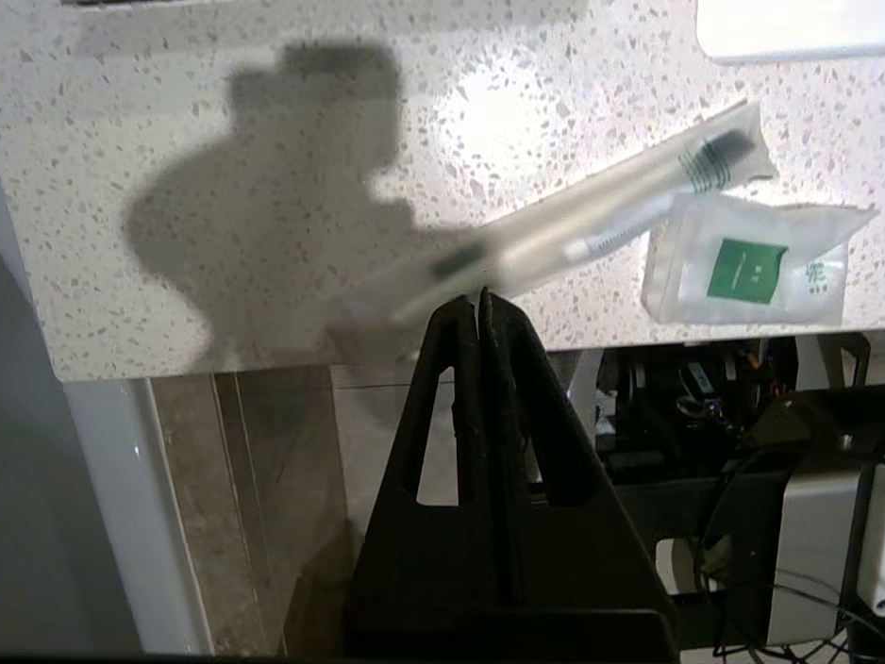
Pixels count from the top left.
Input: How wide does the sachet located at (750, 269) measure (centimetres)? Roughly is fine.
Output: 5 centimetres
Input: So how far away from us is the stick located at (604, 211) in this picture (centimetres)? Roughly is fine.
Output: 28 centimetres
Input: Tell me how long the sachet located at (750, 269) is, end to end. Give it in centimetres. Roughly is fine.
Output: 9 centimetres
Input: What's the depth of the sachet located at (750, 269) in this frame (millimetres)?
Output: 273 millimetres
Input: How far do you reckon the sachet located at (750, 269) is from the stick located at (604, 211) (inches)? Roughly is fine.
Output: 3 inches
